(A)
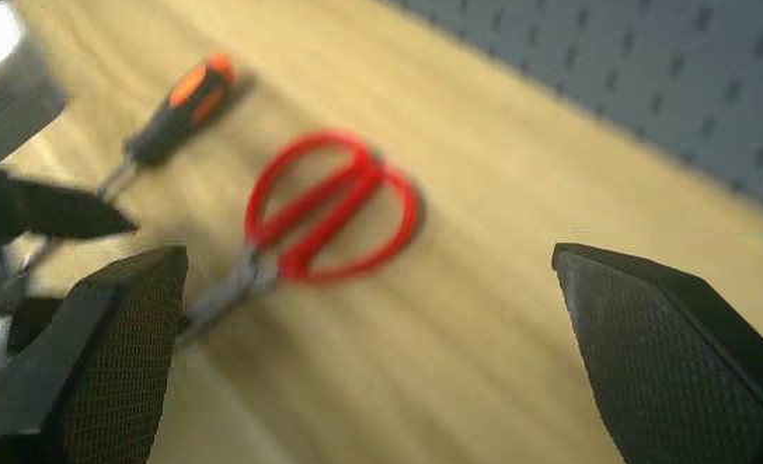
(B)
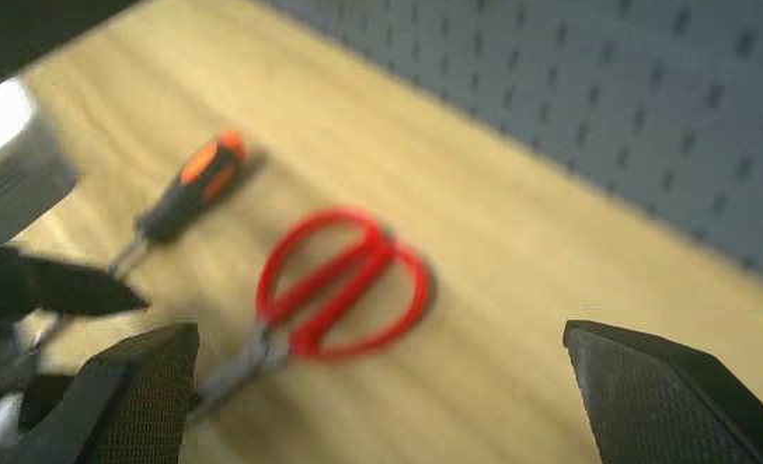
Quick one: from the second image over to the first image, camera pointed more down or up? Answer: down
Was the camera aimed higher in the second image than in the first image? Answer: yes
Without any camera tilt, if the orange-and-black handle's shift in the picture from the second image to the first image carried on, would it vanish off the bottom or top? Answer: top
